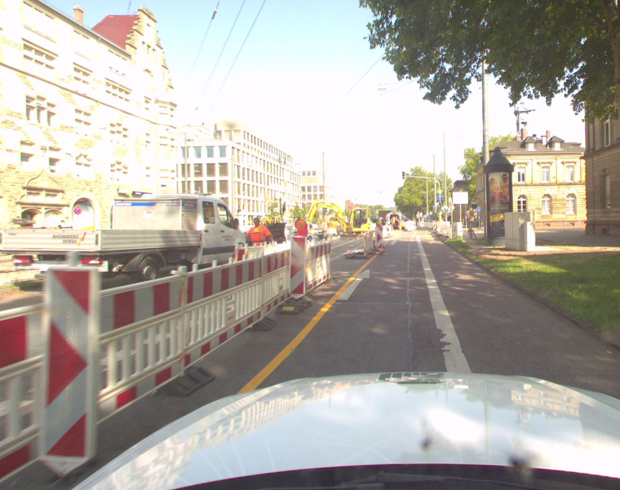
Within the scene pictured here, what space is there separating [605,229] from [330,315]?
2291cm

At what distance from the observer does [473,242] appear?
23119 millimetres

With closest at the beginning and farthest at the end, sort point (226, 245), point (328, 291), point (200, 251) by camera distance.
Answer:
point (328, 291), point (200, 251), point (226, 245)

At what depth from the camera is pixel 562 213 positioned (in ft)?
155

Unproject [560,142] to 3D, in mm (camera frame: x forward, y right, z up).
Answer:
(47185, 33716, 13600)

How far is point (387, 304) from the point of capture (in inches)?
290

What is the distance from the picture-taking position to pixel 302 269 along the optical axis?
744 centimetres

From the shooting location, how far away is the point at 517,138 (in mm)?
56138

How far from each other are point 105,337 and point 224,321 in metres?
2.35

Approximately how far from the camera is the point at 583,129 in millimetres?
23417

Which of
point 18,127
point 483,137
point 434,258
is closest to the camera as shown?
point 434,258

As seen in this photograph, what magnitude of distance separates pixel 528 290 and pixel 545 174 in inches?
1981

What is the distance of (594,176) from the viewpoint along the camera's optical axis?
22.5 m

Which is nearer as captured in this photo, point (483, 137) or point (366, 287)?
point (366, 287)

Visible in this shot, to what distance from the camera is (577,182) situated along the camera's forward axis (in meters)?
46.9

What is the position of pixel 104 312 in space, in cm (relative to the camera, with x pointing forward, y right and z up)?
(272, -113, -37)

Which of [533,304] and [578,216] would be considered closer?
[533,304]

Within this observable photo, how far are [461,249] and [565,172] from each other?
40.9 metres

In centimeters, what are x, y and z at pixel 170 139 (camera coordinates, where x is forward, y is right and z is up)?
(5038, -1506, 1204)

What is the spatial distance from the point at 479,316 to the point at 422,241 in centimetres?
2174

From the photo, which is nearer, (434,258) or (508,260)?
(508,260)

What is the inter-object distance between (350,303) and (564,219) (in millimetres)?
52358

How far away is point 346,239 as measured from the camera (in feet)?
107
